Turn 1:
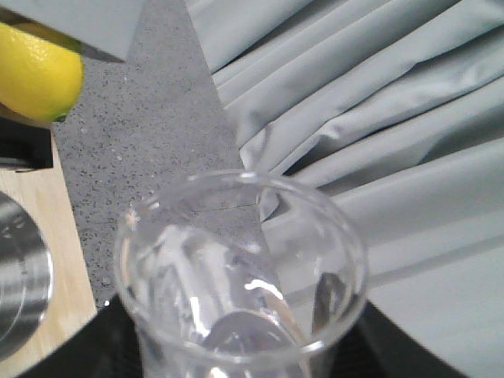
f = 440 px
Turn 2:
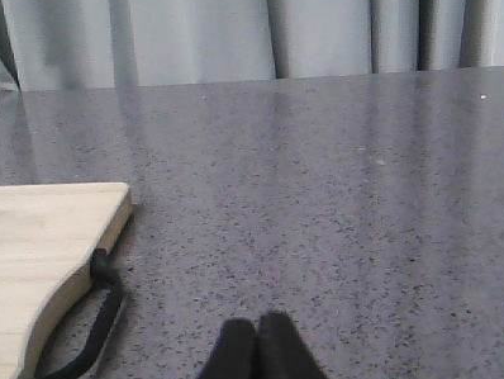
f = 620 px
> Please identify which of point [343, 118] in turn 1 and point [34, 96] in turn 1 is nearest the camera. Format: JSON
{"value": "point [34, 96] in turn 1"}
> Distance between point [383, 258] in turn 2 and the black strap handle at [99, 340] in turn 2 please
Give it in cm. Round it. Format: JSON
{"value_cm": 15}
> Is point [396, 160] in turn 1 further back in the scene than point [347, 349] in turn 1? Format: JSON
{"value": true}
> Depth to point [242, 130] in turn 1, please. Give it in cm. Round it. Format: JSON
{"value_cm": 63}
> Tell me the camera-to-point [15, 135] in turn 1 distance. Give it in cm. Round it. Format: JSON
{"value_cm": 18}
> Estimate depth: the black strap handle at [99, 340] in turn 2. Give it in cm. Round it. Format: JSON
{"value_cm": 25}
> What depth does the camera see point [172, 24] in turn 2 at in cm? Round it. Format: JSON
{"value_cm": 71}
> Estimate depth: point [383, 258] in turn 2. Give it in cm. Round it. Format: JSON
{"value_cm": 32}
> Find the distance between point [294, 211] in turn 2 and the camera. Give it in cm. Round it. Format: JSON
{"value_cm": 38}
